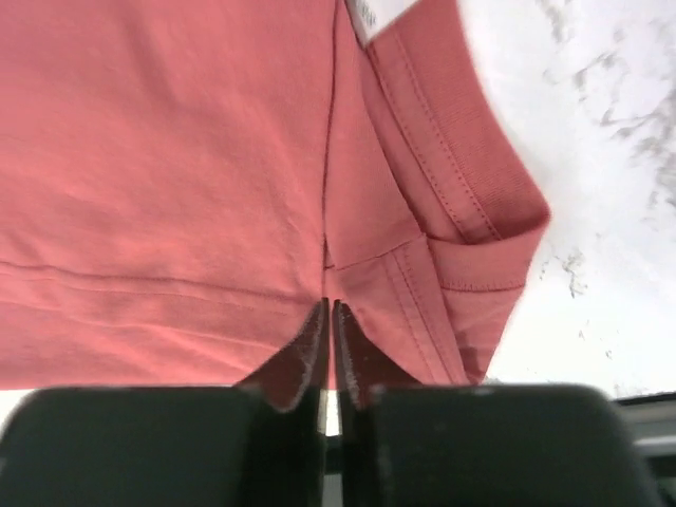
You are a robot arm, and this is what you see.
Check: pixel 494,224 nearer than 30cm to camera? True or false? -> true
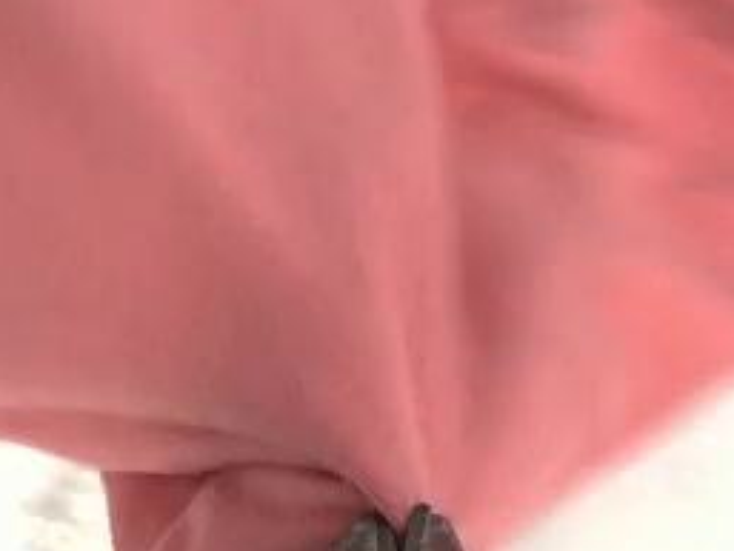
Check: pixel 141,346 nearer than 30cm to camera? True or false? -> true
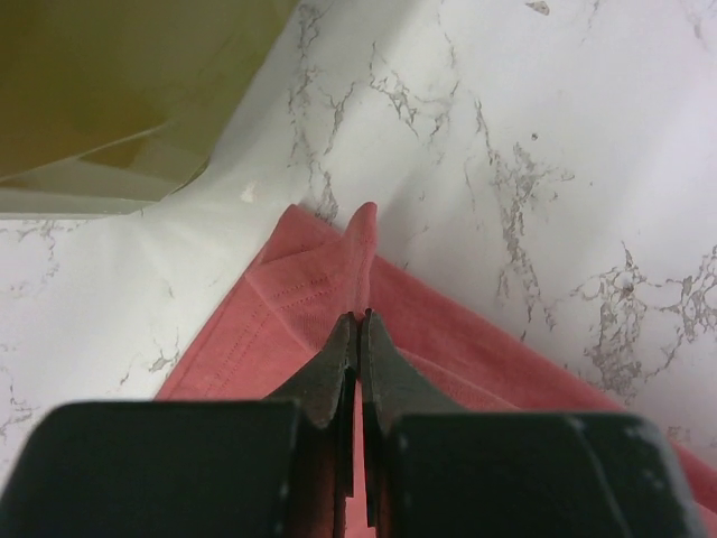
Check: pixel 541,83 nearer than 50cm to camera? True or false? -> true
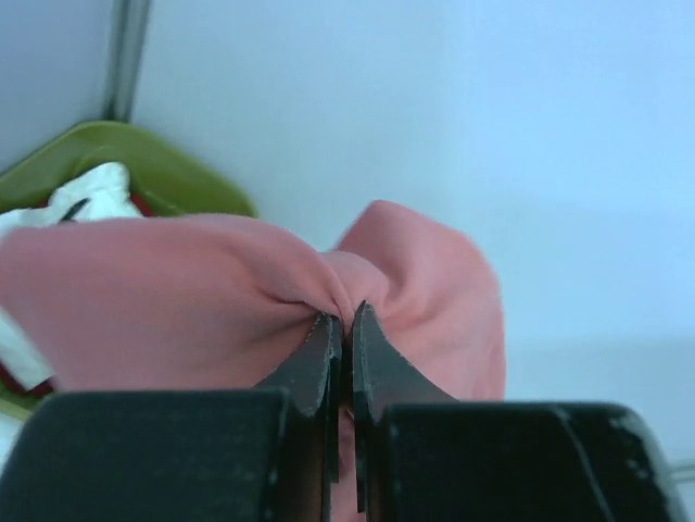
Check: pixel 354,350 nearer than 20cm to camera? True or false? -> true
